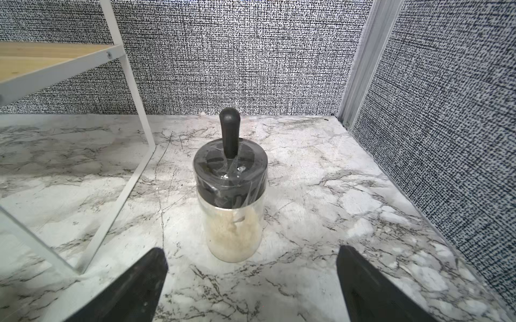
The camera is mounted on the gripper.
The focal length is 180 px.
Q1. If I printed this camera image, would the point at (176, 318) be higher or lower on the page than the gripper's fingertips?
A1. Lower.

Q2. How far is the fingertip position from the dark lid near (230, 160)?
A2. 0.070 m.

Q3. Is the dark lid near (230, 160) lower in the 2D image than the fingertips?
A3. No.

